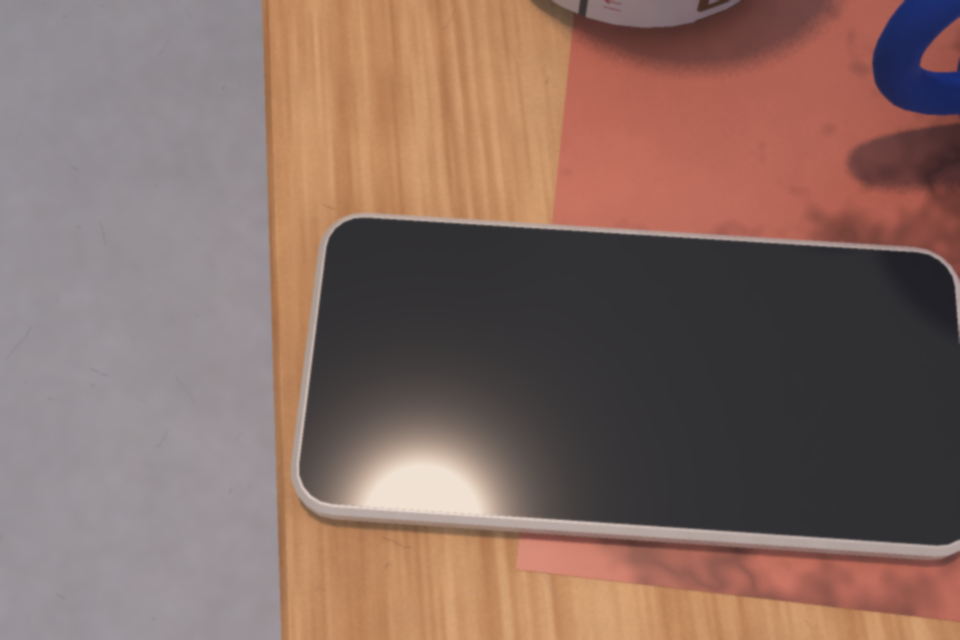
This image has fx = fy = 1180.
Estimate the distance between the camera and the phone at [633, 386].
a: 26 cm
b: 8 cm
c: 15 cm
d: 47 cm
a
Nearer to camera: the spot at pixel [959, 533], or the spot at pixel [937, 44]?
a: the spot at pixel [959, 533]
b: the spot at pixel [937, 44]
a
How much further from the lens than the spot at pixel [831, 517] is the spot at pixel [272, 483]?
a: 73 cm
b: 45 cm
a
